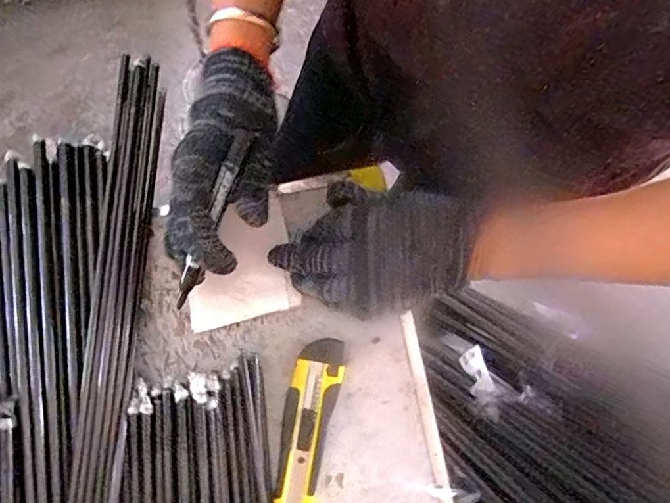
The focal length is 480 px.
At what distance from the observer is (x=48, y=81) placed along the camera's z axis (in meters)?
1.326

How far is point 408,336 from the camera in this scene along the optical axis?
1.351 ft

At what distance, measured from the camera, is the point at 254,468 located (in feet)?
1.172

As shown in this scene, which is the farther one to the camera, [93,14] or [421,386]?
[93,14]

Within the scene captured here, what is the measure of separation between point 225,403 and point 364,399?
0.377ft

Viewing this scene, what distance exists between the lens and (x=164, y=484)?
32.8 cm

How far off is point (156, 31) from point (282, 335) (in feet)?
4.162

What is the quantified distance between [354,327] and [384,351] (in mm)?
32

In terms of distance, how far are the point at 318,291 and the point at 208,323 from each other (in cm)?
9.5

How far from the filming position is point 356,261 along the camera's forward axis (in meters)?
0.366

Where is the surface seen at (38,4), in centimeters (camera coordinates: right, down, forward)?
(-79.0, -64.9, 124.8)

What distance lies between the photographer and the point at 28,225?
1.190 ft

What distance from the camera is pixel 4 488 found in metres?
0.302

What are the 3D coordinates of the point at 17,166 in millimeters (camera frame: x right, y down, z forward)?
(-263, -70, 371)

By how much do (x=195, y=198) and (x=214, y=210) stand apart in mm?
18

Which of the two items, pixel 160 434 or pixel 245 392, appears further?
pixel 245 392

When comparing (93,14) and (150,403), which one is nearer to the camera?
(150,403)

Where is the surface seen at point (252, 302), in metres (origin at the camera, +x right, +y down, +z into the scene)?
(-0.071, 0.044, 0.395)

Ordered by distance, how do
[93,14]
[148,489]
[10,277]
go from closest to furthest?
[148,489]
[10,277]
[93,14]

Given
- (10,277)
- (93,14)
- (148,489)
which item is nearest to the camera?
(148,489)

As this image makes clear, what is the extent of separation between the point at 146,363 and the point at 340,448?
0.580ft

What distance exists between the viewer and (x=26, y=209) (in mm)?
365

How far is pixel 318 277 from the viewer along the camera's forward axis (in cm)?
37.4
